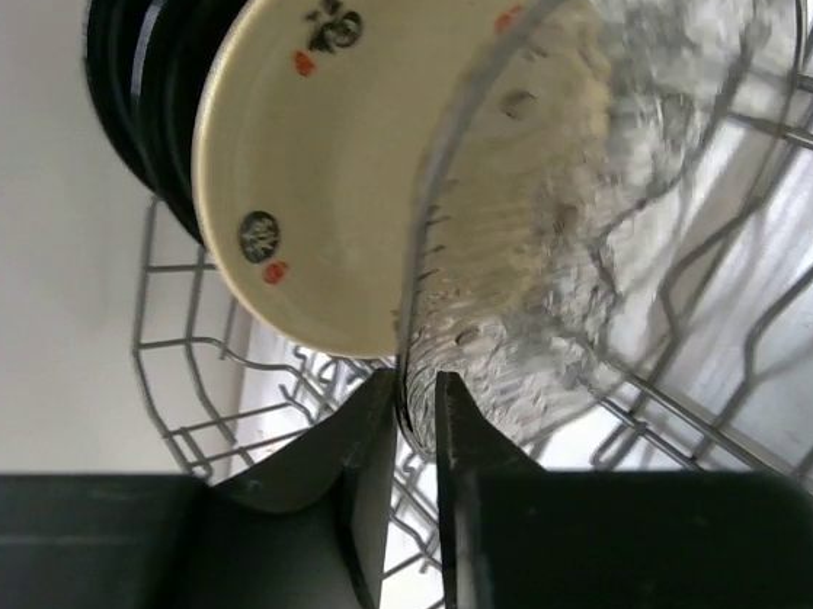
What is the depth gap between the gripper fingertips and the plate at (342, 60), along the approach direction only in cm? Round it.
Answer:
8
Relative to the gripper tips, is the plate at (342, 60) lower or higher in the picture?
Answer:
higher
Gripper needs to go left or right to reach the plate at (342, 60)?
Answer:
left
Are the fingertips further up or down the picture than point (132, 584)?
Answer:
up
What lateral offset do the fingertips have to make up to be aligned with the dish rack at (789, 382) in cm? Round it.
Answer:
right: 12
